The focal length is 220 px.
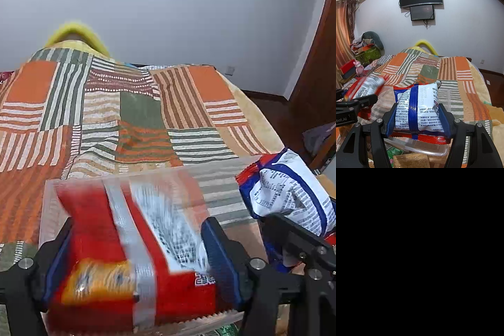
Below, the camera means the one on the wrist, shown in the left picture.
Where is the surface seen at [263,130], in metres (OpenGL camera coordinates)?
(0.256, 0.096, -0.525)

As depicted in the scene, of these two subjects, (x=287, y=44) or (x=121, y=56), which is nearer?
(x=121, y=56)

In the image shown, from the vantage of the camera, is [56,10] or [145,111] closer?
[145,111]

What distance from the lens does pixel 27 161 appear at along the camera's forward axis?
34.2 cm

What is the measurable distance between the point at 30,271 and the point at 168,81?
0.62 meters

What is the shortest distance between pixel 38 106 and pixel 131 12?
3.600 feet

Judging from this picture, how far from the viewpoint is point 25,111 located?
0.42 meters

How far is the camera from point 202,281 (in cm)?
8.3

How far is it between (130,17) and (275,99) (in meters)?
1.71

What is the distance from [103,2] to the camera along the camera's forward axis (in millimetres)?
996

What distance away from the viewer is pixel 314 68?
5.201 ft

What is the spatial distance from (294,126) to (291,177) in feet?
6.78

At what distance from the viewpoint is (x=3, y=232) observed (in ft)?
0.63

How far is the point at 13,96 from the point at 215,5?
1.47 m

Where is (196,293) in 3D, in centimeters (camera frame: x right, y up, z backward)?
(1.4, -5.4, -8.1)

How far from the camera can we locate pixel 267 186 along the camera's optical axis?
140 millimetres

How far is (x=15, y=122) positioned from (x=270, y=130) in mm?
645

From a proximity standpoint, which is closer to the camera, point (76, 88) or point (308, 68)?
point (76, 88)

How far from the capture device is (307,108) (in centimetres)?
178.0

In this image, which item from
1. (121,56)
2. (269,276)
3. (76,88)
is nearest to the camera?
(269,276)

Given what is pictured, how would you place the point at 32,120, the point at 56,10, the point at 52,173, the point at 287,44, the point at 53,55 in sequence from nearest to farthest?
the point at 52,173 → the point at 32,120 → the point at 53,55 → the point at 56,10 → the point at 287,44

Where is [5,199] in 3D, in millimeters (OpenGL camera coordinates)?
(-228, -46, -238)

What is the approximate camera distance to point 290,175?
0.14m
